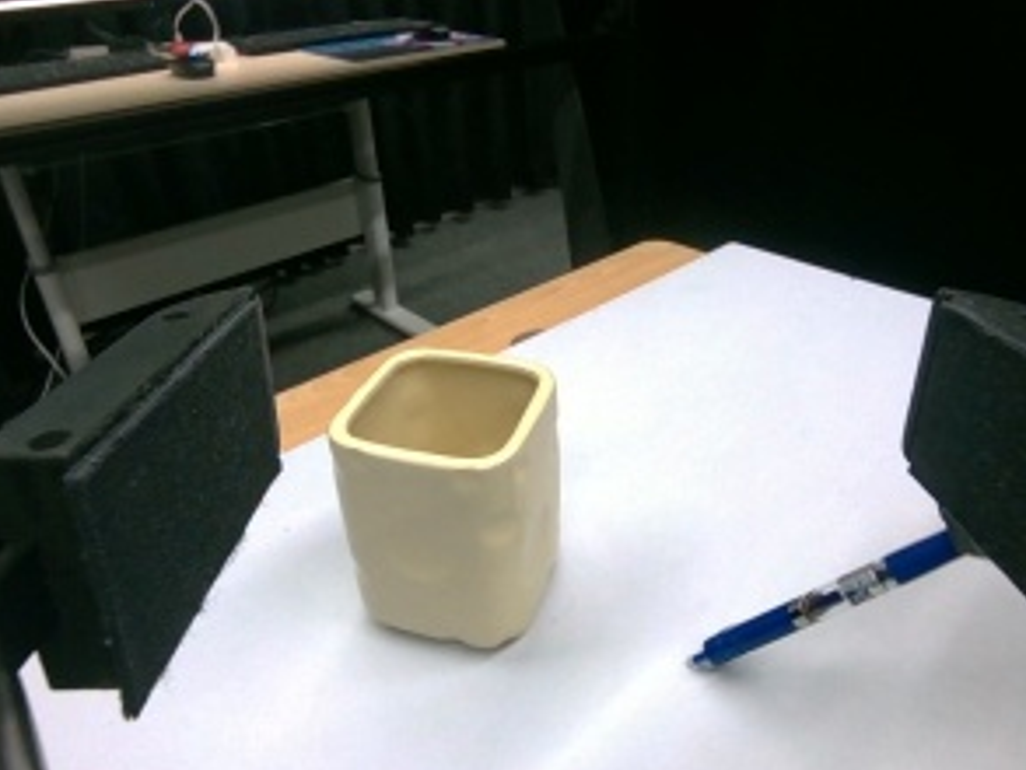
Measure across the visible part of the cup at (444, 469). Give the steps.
Actual span ≈ 12.7 cm
Edge pixels: (444, 351), (444, 638)
Apparent span = 638 - 351 = 287 px
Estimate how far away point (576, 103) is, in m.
1.609
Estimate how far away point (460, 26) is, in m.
2.552
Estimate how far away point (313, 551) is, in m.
0.398
